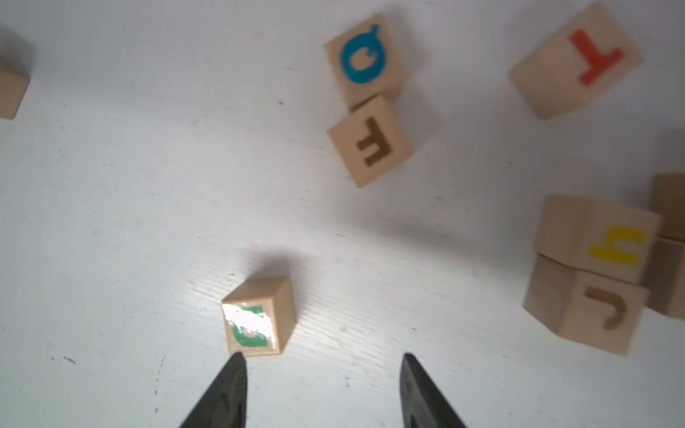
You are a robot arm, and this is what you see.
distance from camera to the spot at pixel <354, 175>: 13.8 cm
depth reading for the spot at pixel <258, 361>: 18.4 cm
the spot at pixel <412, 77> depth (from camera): 16.0 cm
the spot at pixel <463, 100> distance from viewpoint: 16.0 cm
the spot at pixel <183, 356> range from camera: 18.8 cm
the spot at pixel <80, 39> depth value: 17.2 cm
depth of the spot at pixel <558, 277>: 14.6 cm
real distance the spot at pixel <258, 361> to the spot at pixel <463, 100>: 18.7 cm
